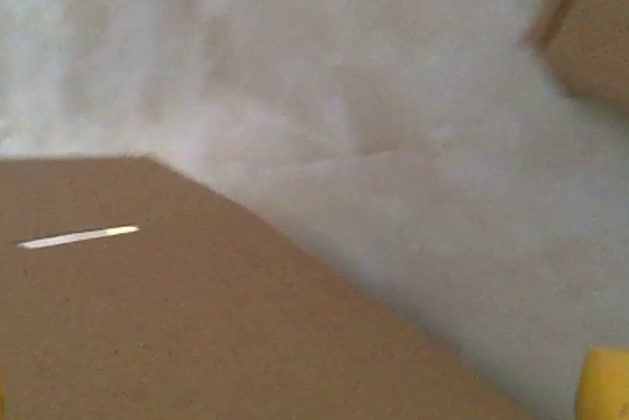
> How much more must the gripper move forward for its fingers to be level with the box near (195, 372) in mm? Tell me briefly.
45 millimetres forward.
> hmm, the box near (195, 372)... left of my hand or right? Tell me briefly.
The box near (195, 372)? left.
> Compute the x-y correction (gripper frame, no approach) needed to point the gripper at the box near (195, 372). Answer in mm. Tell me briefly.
Move the gripper 23 millimetres left and 45 millimetres down.
